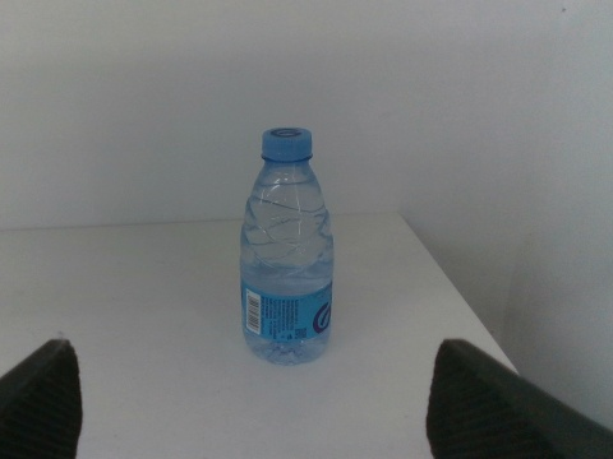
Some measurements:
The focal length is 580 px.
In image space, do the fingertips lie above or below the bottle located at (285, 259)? Below.
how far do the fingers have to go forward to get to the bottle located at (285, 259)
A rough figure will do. 26 cm.
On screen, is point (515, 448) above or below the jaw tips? Below.
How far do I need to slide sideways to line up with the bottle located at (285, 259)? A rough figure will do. Right by 3 cm.
